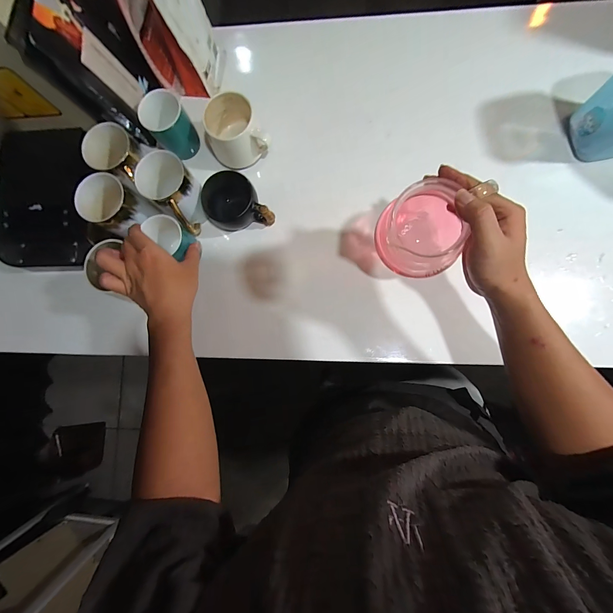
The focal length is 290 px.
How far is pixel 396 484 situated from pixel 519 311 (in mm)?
201

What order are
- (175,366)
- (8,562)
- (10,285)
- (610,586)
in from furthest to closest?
(8,562) > (10,285) > (175,366) > (610,586)

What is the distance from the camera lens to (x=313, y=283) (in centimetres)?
47.3

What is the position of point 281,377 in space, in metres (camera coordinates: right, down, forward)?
(-0.052, 0.148, 0.605)

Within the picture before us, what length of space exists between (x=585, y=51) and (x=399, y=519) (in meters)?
0.734

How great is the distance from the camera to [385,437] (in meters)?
0.329

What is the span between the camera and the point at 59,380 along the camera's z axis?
1408 mm

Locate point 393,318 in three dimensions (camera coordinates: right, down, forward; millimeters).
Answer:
(135, 19, 450)

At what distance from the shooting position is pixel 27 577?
3.092ft

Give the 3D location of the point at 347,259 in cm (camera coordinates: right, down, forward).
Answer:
(6.6, -7.6, 46.6)

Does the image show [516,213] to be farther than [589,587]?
Yes

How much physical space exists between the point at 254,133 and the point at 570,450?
54.0cm

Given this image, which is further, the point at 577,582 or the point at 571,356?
the point at 571,356

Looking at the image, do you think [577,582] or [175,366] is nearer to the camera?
[577,582]

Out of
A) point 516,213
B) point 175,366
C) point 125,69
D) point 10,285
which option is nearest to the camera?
point 516,213

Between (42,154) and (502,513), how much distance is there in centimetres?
73.0

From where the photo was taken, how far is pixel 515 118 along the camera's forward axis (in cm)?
46.6

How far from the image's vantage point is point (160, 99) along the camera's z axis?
0.443 metres

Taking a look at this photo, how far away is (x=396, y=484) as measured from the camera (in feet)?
0.794

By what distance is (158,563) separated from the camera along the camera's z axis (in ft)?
0.754

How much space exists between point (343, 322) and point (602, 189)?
441mm

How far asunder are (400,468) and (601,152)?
1.786 feet

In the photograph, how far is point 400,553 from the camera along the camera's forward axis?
194 millimetres
